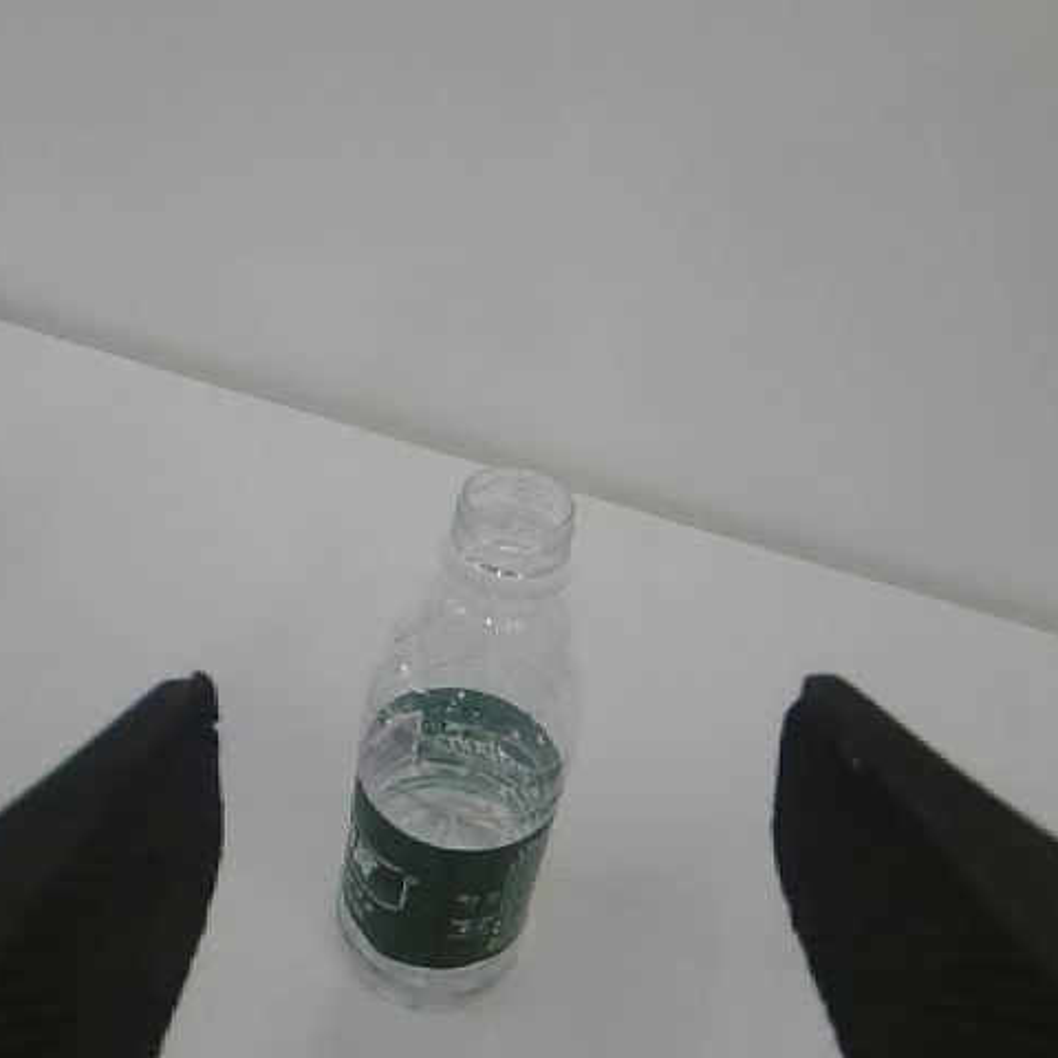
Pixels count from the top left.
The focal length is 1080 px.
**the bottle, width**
5.6 cm.

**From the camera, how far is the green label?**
29.8 cm.

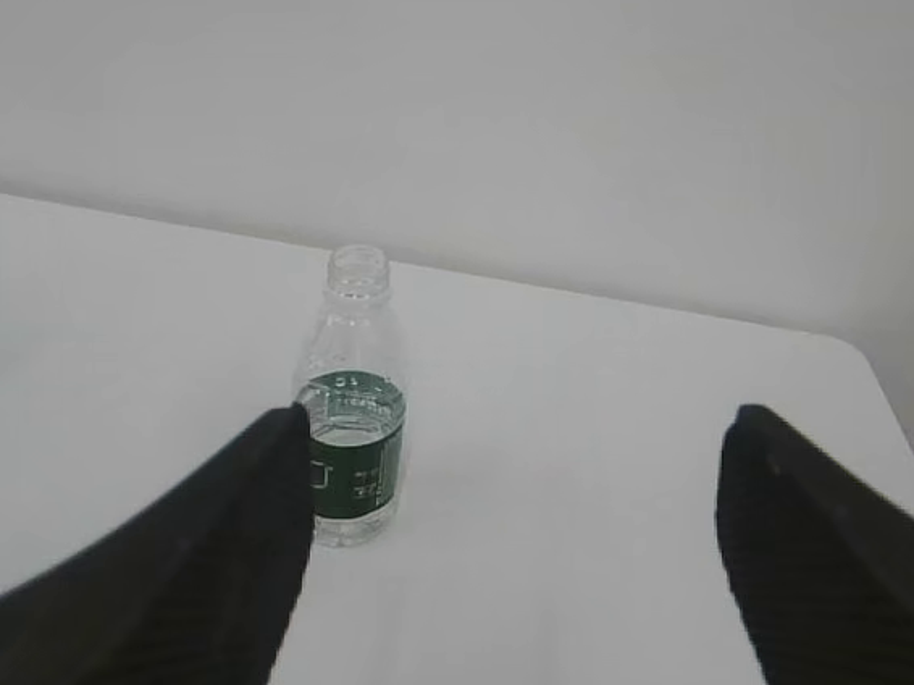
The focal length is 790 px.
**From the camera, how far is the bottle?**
39.4 cm.

